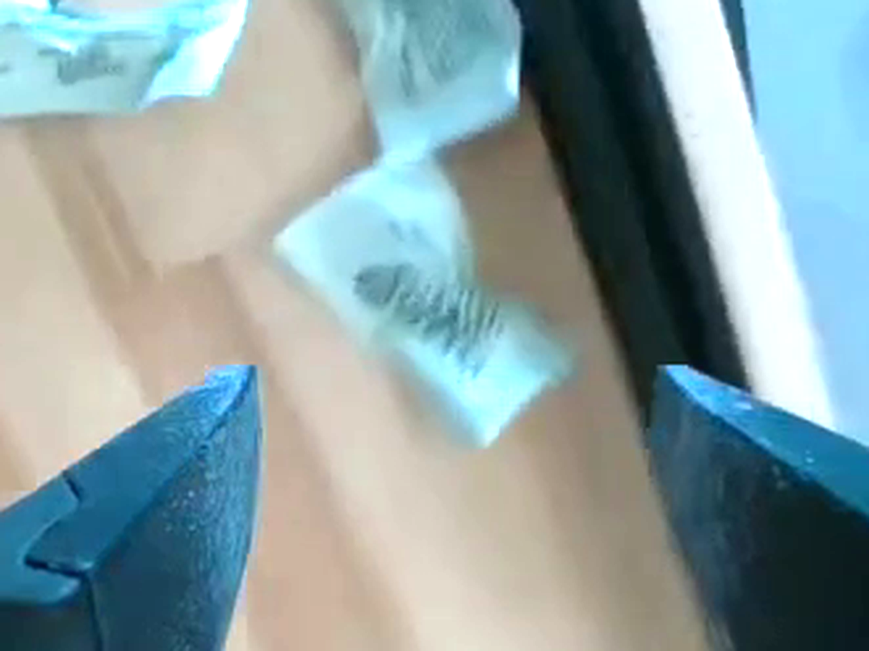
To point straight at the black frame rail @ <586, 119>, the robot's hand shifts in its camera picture up.
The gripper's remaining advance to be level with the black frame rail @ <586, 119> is 0.071 m.
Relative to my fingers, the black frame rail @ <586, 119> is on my right.
